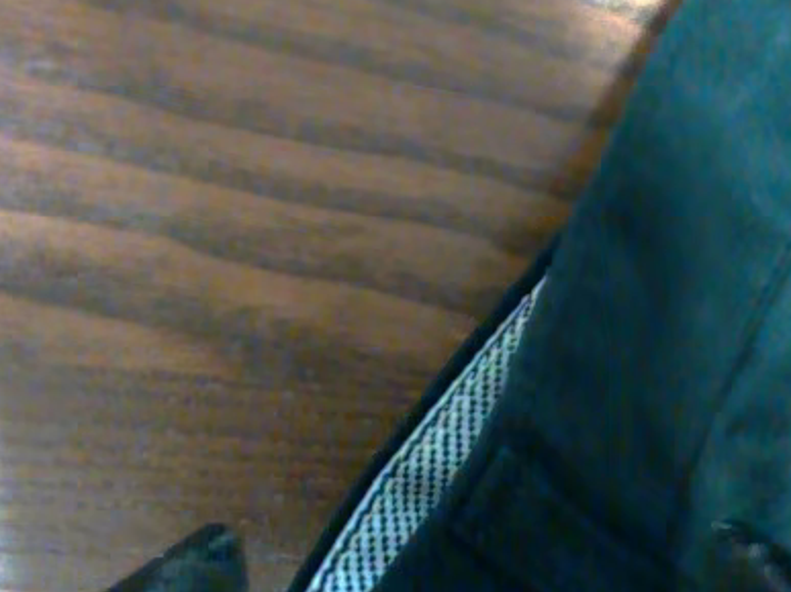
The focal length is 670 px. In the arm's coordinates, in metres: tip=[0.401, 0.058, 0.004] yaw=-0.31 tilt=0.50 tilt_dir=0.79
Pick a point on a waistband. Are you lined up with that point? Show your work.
Waistband: pixel (409, 507)
Going straight down, the gripper lands at: (455, 538)
Offset right in the picture ~ -0.007 m
Offset up in the picture ~ 0.005 m
Picture right, in the arm's axes = (cos(yaw), sin(yaw)) = (cos(-0.31), sin(-0.31)) = (0.952, -0.305)
Picture up, in the arm's axes = (-sin(yaw), cos(yaw)) = (0.305, 0.952)
Move = offset right * picture right + offset up * picture up = -0.007 * (0.952, -0.305) + 0.005 * (0.305, 0.952) = (-0.005, 0.007) m
Goal = tip + move = (0.401, 0.058) + (-0.005, 0.007) = (0.396, 0.065) m
Length of the move = sqrt((-0.005)**2 + 0.007**2) = 0.009 m
Lined up (within 0.02 m)? 0.009 < 0.02, so yes
